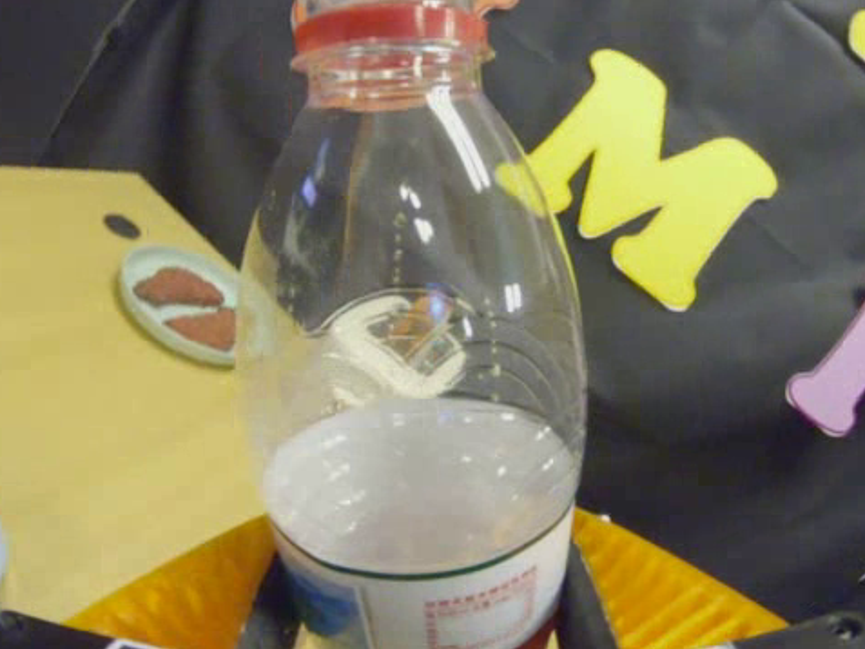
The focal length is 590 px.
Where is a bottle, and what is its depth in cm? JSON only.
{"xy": [412, 343], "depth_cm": 8.9}
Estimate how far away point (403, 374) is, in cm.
8.9
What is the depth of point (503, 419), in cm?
9.2
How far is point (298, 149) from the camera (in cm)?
9.6
